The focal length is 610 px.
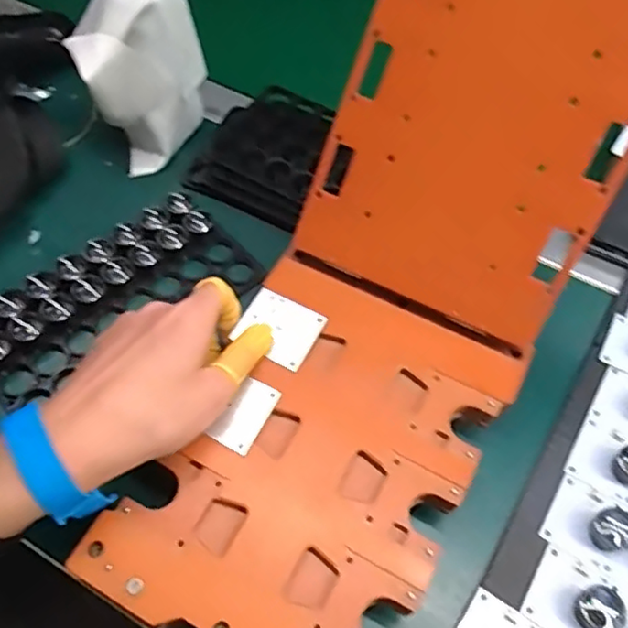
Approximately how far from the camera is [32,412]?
0.295m

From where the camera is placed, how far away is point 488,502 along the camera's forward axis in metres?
0.371

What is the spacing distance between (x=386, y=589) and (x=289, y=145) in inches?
13.15

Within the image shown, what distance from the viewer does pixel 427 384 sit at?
37.6cm

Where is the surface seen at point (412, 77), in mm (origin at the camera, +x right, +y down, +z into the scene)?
(56, -135, 359)

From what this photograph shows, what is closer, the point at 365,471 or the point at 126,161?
the point at 365,471

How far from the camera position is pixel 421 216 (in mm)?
378

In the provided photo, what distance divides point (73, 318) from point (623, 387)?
365mm

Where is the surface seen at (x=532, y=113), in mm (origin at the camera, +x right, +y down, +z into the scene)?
(119, -110, 347)

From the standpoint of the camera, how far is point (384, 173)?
0.376m

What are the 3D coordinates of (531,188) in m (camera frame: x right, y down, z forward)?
(0.122, -0.071, 0.356)

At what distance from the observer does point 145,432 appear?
0.990 ft

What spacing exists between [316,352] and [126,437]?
0.431 ft

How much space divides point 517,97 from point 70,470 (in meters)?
0.305

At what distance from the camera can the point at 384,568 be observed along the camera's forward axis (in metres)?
0.316

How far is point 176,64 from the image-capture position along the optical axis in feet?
1.557

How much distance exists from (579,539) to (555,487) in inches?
1.22

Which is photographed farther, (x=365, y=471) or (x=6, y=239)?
(x=6, y=239)

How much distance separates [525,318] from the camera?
14.64 inches

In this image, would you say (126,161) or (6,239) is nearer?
(6,239)

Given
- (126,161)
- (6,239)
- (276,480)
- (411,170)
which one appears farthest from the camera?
(126,161)

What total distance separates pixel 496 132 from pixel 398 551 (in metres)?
0.236

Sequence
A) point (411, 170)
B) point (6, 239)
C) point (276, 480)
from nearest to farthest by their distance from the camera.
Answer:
point (276, 480) < point (411, 170) < point (6, 239)
